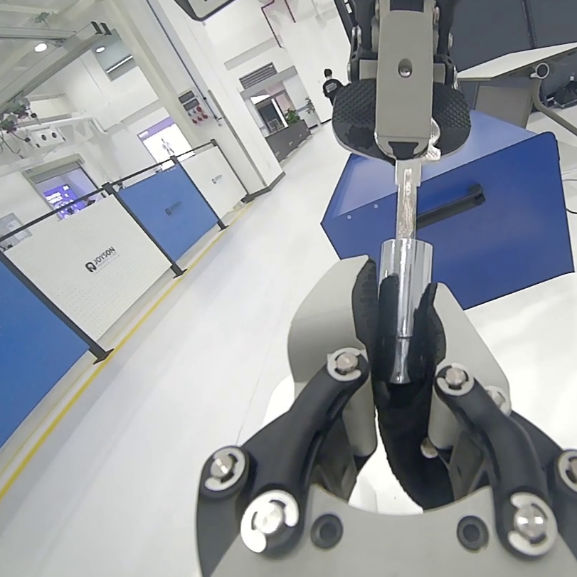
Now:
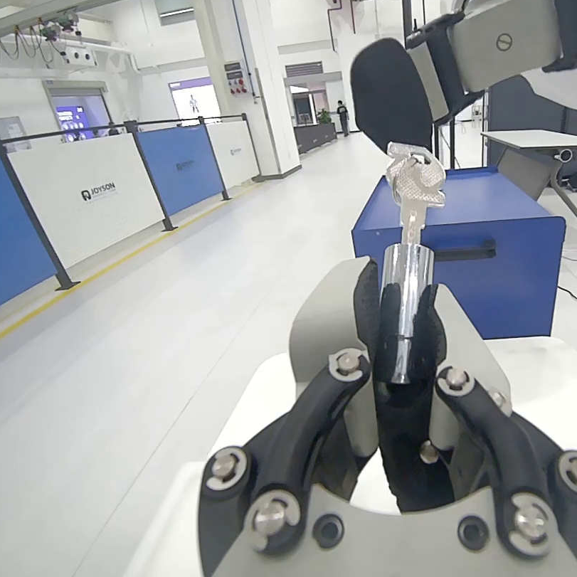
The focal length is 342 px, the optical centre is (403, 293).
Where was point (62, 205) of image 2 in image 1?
[72, 283]
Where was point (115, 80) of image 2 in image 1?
[87, 148]
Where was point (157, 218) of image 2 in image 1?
[165, 267]
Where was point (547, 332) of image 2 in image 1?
[570, 268]
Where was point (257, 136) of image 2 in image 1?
[232, 157]
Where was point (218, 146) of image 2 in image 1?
[199, 179]
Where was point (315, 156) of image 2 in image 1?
[295, 158]
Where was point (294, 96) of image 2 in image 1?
[257, 106]
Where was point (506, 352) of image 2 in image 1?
[530, 302]
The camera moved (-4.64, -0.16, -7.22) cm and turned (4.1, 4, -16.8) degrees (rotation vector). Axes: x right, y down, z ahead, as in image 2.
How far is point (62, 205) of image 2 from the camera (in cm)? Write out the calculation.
Match in image 1: (72, 283)
Lens distortion: too large to triangulate
Depth by eye ≈ 264.6 cm
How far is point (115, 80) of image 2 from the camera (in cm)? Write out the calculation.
Match in image 1: (87, 148)
Lens distortion: too large to triangulate
Depth by eye ≈ 532.7 cm
